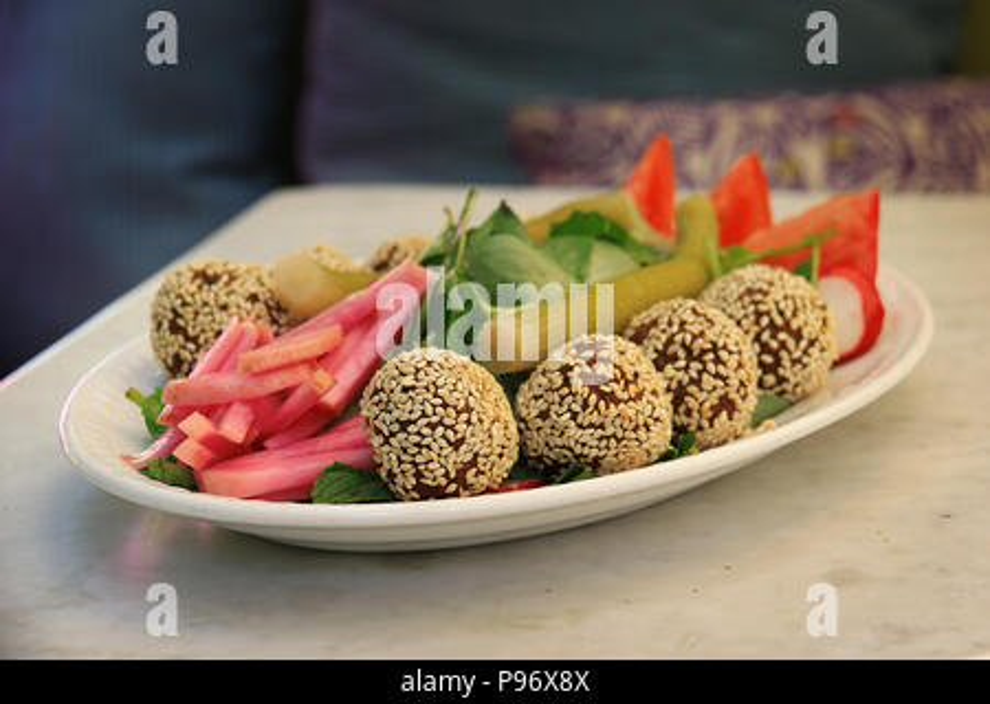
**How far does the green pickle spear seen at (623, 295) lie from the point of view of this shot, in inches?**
Somewhere near 24.6 inches.

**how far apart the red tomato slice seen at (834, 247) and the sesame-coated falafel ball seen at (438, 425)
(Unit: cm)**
It's about 21.5 centimeters.

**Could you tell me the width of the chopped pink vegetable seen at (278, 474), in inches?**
Roughly 0.4 inches.

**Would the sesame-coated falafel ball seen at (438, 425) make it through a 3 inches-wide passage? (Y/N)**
Y

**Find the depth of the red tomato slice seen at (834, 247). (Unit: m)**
Estimated at 0.694 meters.

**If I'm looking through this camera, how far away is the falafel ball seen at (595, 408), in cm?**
55.2 centimeters, roughly.

